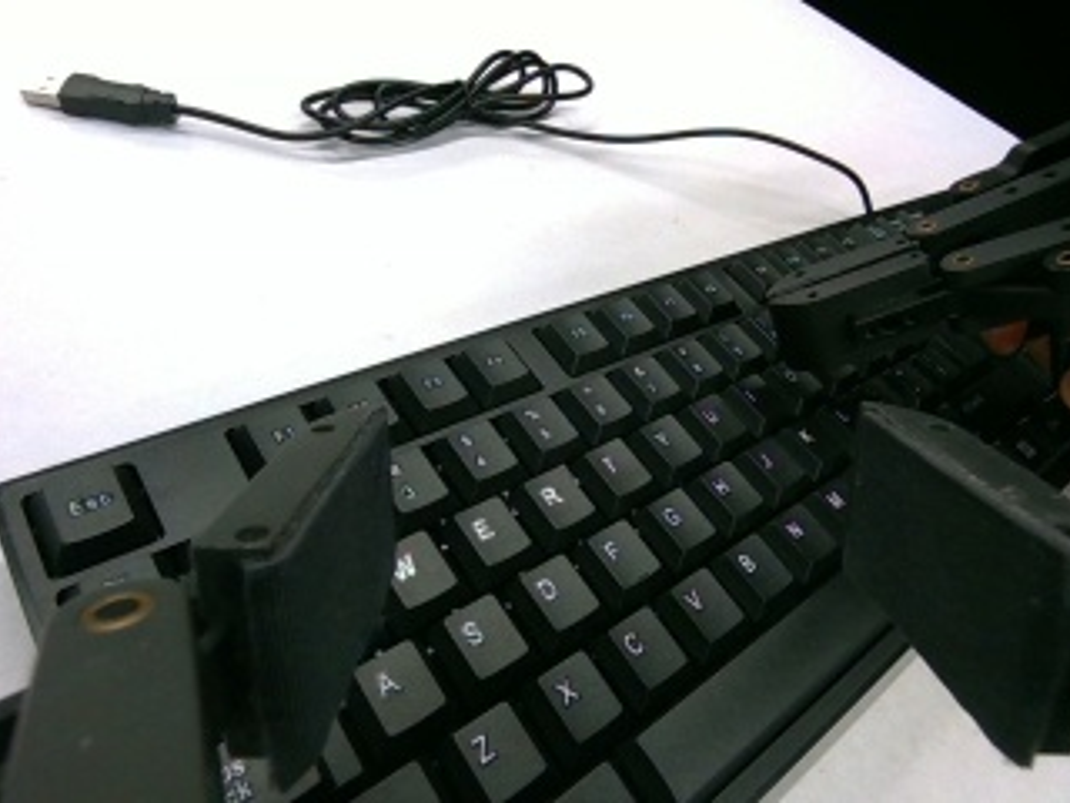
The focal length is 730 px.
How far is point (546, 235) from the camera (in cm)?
27.4
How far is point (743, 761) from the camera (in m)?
0.14
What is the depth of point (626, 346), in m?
0.21
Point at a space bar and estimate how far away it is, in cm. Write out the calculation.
Pixel: (687, 757)
Edge pixels: (726, 665), (783, 727)
Size in the image = √((783 - 726)² + (727 - 665)²) = 84 px
True size ≈ 1.7 cm
Depth = focal length · true size / size in the image = 730 · 1.7 / 84 = 14.8 cm
